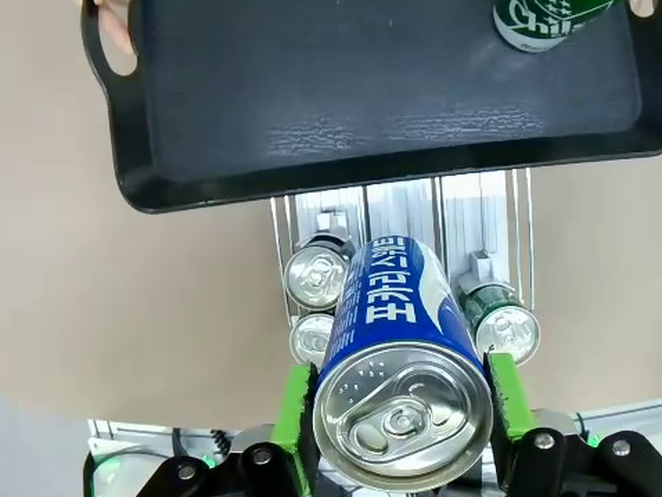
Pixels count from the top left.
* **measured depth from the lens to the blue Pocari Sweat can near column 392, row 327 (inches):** 5
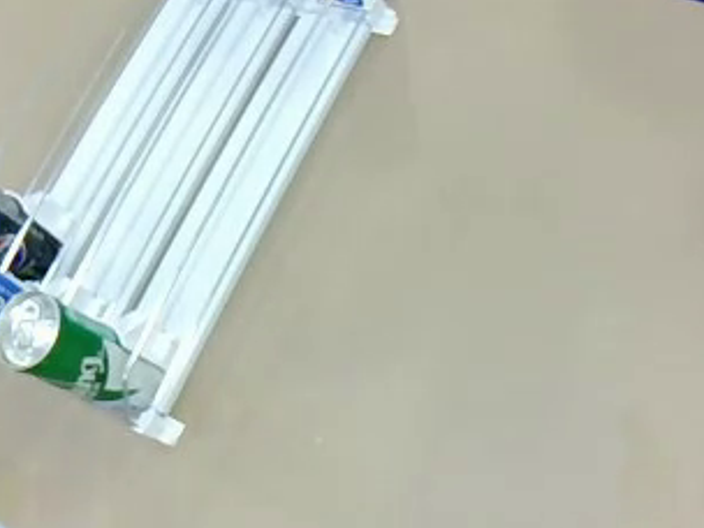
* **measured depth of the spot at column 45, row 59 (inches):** 31
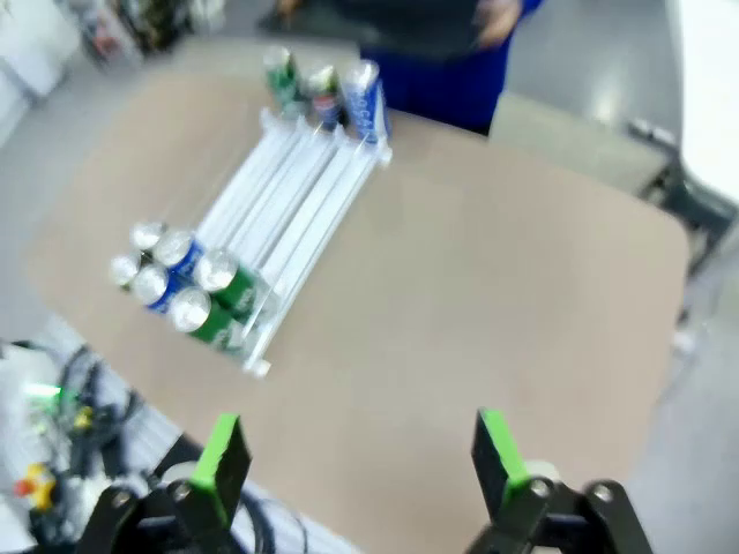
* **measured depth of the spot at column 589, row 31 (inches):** 75
